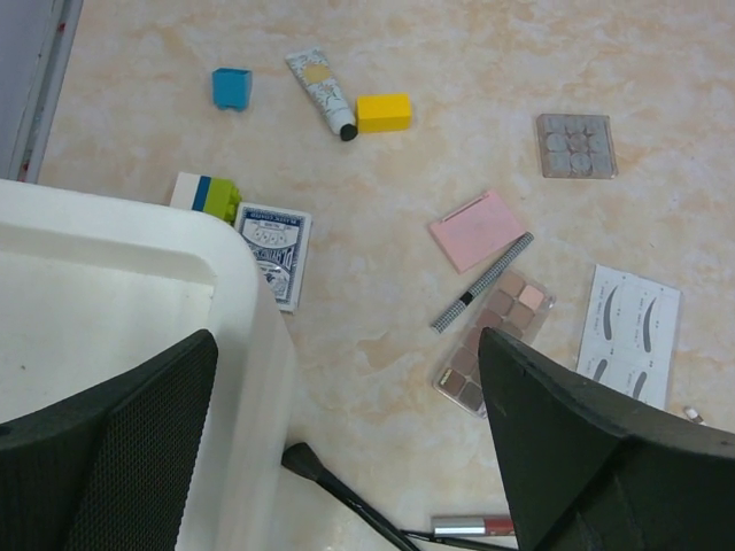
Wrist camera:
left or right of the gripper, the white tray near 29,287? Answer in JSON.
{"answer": "left"}

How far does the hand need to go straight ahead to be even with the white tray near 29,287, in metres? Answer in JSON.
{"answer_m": 0.036}

